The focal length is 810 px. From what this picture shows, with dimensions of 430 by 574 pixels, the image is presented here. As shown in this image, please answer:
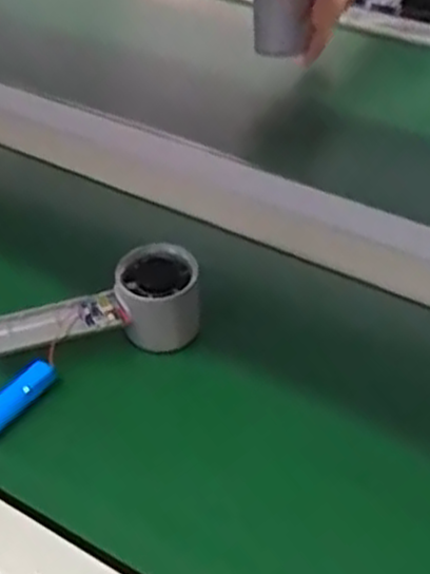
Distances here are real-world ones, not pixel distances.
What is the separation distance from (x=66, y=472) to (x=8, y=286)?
35.3cm

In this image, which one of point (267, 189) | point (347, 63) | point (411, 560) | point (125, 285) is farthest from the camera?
point (347, 63)

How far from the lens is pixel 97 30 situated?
1.193 m

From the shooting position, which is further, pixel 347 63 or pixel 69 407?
pixel 347 63

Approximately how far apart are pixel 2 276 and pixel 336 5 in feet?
1.351

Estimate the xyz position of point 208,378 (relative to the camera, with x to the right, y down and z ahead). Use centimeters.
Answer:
(-0.5, 6.4, 56.3)

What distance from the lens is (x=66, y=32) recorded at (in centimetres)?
119.4

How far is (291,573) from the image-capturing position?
0.509 metres

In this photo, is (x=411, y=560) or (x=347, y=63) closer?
(x=411, y=560)

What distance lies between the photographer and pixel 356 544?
513mm

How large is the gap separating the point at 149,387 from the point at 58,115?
34.2cm

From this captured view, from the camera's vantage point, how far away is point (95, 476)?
0.518 metres

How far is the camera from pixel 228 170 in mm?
766

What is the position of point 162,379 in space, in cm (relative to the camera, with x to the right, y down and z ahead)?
(-3.6, 6.4, 55.8)

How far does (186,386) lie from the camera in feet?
1.828

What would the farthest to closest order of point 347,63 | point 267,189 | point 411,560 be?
point 347,63
point 267,189
point 411,560

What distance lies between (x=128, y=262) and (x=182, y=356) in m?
0.076

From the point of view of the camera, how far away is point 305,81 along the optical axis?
96.1cm

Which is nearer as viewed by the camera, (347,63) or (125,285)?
(125,285)

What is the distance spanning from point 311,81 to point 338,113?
0.055 m

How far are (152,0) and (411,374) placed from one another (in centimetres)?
75.9

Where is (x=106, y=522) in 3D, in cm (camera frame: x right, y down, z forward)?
(-7.0, 15.3, 50.8)

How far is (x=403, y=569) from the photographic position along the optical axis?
50.5 centimetres
